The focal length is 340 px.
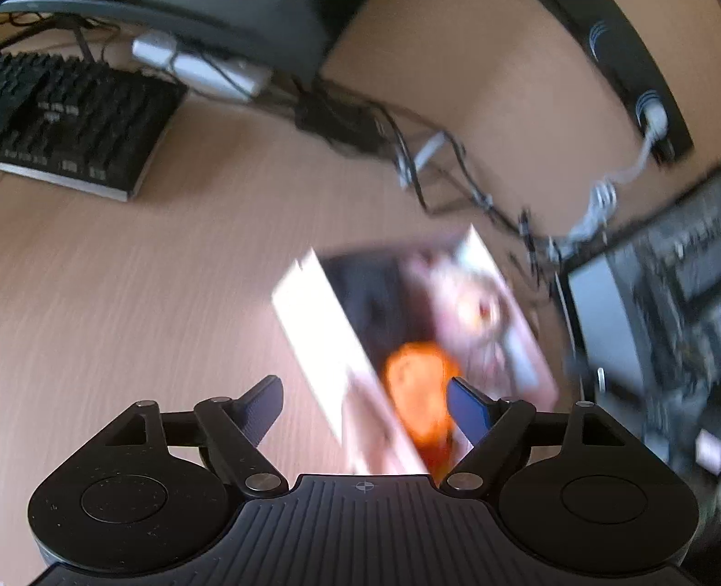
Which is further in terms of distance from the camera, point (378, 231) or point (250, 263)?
point (378, 231)

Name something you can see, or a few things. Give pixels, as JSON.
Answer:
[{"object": "pink plush doll", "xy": [472, 308]}, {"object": "power strip", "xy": [631, 79]}, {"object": "dark plush toy", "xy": [376, 299]}, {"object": "orange pumpkin", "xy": [416, 382]}, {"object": "black keyboard", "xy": [73, 128]}, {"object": "computer case", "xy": [655, 318]}]

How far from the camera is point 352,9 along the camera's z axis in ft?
0.675

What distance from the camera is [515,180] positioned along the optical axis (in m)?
0.468

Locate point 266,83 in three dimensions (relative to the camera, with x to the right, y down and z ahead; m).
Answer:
(-0.114, -0.254, 0.349)

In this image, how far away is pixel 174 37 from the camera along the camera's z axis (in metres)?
0.268

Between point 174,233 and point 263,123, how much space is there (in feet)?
0.586

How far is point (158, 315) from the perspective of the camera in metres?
0.198

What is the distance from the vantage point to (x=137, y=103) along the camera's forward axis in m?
0.209

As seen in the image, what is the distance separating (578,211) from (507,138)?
201mm

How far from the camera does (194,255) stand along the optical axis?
23.1 centimetres

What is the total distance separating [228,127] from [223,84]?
0.231ft

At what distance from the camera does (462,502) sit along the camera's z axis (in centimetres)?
5.2

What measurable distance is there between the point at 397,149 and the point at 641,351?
18.75 inches

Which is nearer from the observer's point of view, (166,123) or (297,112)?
(166,123)

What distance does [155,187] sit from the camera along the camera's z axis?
0.767 ft

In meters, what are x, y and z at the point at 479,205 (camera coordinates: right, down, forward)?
(0.178, -0.131, 0.482)

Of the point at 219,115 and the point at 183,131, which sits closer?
the point at 183,131
